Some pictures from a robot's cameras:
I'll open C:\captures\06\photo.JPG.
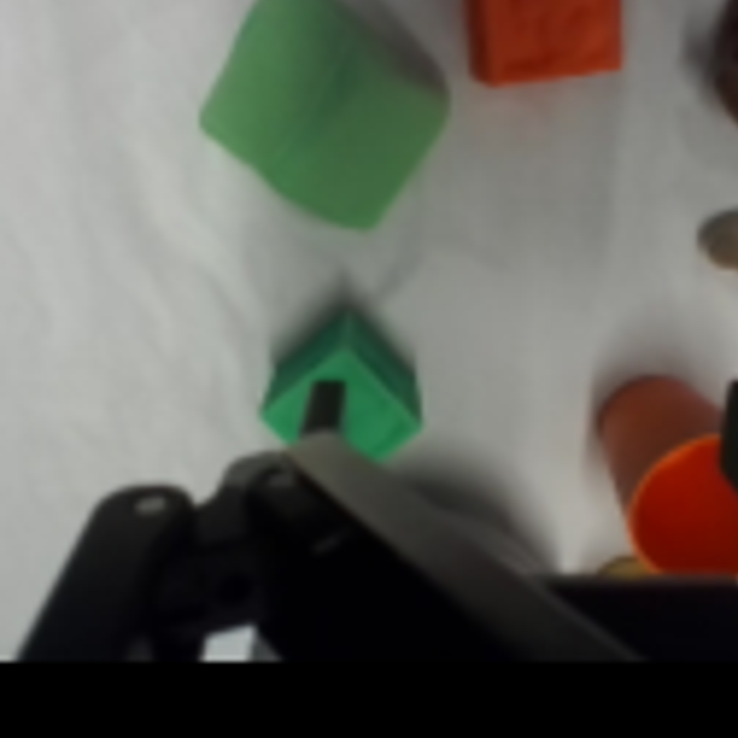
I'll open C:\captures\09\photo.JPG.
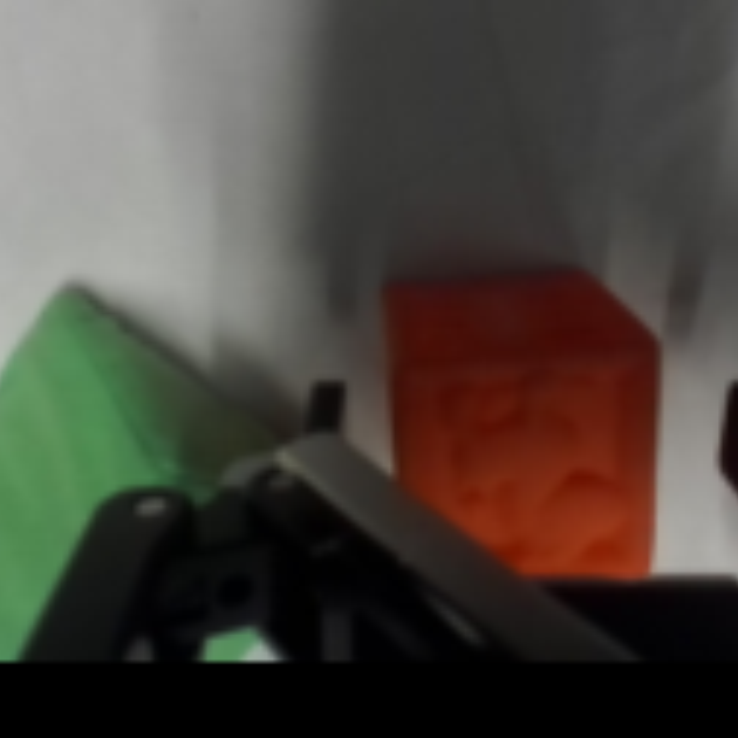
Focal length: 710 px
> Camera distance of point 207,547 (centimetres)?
10.3
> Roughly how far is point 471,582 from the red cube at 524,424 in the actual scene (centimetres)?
6.8
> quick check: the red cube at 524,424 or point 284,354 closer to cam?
red cube at 524,424
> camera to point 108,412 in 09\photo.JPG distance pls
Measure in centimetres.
16.6
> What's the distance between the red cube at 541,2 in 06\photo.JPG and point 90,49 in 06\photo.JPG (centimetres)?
20.6
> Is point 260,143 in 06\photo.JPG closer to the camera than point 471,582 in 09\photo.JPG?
No.
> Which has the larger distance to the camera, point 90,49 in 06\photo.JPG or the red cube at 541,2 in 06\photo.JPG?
point 90,49 in 06\photo.JPG
